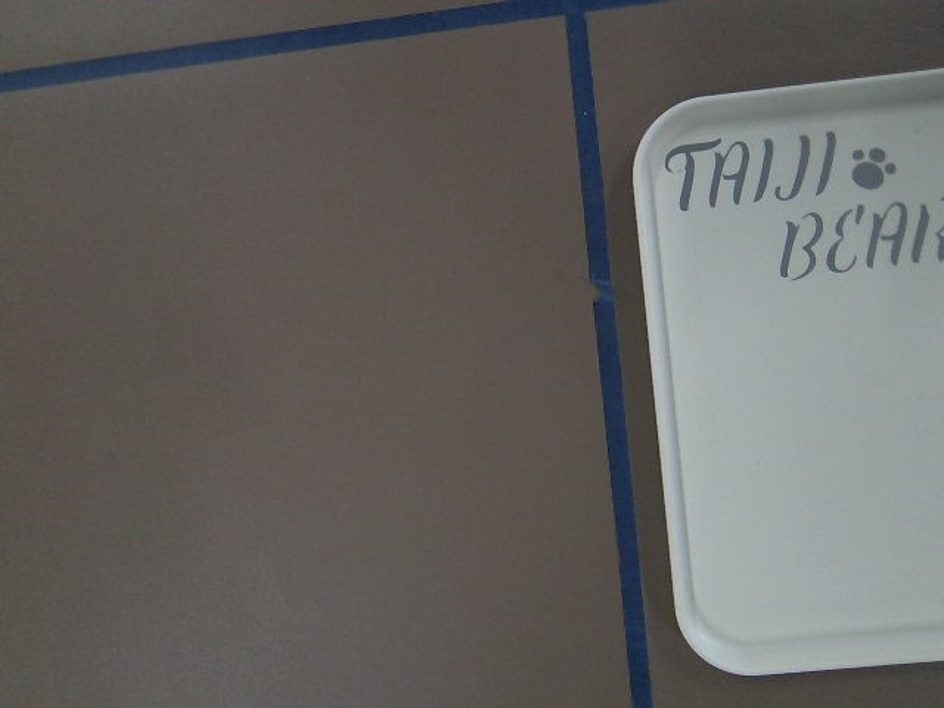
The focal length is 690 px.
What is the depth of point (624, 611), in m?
0.332
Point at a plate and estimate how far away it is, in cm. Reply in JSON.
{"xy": [791, 202], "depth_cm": 31.8}
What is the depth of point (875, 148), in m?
0.315
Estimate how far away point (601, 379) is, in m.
0.329
